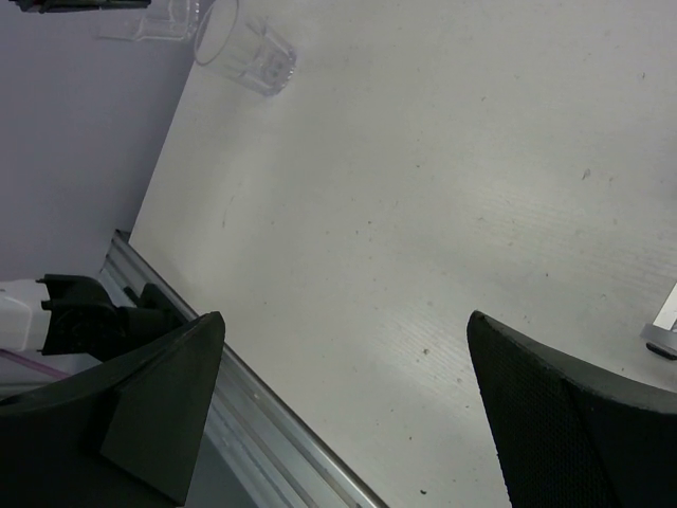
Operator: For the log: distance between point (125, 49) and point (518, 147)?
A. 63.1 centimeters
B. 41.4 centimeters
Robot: A
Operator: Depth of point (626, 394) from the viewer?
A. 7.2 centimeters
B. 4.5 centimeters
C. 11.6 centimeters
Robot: A
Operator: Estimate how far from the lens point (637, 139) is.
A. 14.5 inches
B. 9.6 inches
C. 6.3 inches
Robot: B
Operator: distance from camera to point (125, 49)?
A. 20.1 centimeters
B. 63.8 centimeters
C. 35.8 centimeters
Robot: B
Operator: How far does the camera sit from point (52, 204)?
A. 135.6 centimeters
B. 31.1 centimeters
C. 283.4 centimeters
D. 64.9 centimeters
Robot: D
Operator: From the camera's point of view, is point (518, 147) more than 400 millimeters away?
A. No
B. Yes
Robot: A
